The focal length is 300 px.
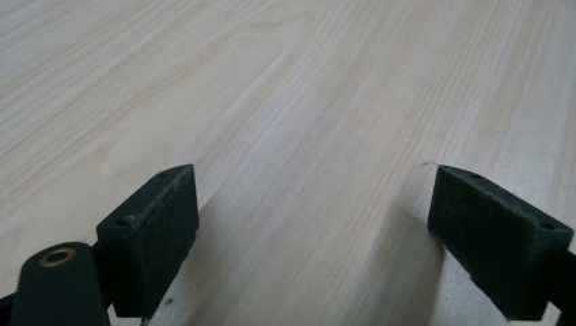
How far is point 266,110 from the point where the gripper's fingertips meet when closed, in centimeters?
3.7

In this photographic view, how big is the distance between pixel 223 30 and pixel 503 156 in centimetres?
13.9

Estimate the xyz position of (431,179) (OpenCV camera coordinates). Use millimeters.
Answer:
(54, 6, 110)

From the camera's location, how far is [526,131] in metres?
0.121

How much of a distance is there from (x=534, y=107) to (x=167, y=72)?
0.536 feet

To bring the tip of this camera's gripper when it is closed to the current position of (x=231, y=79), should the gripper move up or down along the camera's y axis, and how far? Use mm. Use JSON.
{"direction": "up", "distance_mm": 46}

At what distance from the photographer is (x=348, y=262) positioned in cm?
9.6

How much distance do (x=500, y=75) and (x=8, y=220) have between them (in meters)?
0.208

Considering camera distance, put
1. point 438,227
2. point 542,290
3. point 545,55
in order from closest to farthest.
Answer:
point 542,290
point 438,227
point 545,55

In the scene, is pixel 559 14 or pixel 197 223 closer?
pixel 197 223

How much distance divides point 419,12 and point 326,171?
0.362 feet

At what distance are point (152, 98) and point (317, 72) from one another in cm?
7.4

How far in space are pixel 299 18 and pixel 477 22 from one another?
0.093m

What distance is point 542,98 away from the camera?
0.129 metres

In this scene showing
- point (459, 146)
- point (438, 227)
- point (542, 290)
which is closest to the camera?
point (542, 290)

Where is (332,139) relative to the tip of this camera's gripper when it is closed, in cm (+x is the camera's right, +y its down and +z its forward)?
(0.8, -1.7, 0.5)

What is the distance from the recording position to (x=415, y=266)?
0.096 meters

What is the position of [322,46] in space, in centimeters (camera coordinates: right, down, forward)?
(1.7, -5.7, 14.4)

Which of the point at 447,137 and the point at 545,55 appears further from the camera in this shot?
the point at 545,55

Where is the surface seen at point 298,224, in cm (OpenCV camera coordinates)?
(0.3, 2.1, 10.2)

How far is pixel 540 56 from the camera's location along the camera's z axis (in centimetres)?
14.1

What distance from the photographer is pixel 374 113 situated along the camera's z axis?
125mm

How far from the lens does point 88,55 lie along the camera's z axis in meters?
0.142

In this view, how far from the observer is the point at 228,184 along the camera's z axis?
109mm

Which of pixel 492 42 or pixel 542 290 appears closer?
pixel 542 290

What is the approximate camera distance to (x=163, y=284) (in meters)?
0.069

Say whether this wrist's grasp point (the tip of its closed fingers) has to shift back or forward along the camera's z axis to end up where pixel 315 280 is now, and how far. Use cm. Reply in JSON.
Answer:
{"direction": "back", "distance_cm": 2.0}
